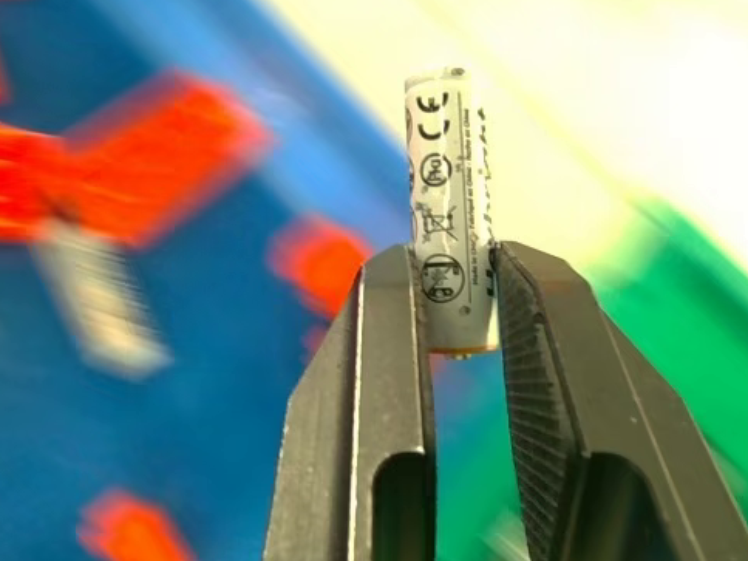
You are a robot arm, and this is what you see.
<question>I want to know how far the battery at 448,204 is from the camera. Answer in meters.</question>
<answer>0.100 meters.</answer>
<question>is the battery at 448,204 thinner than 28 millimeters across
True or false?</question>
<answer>True.</answer>
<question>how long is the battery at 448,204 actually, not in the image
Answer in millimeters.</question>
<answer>49 millimeters.</answer>
